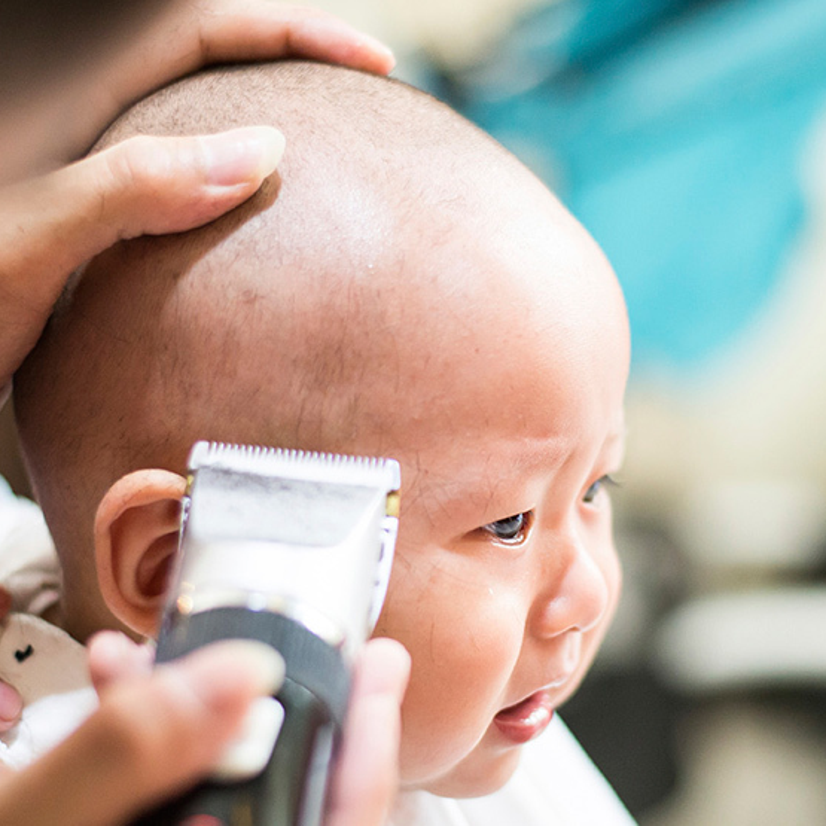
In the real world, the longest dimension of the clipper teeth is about 1.7 inches.
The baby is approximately 8.1 inches in width.
